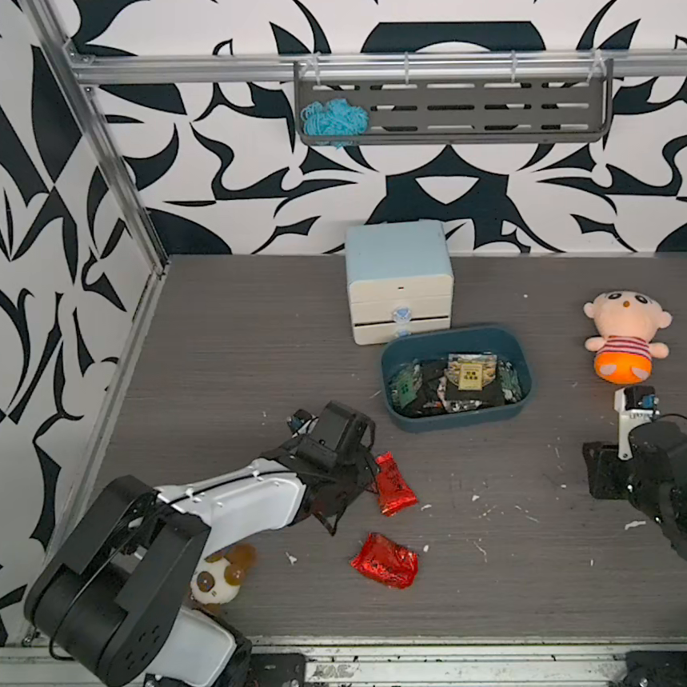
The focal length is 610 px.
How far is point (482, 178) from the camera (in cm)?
113.6
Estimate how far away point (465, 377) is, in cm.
97.2
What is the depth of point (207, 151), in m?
1.075
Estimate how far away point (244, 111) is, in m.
1.012
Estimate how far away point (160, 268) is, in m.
1.245
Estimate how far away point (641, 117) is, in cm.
102.2
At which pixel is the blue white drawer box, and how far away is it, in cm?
(401, 277), 98.4 cm
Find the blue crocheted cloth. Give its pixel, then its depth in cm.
(337, 120), 92.5 cm
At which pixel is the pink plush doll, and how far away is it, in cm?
(625, 348), 101.4 cm
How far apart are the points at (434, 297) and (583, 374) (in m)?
0.288
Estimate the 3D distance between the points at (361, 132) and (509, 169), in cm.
31.7
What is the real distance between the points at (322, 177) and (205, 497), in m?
0.725
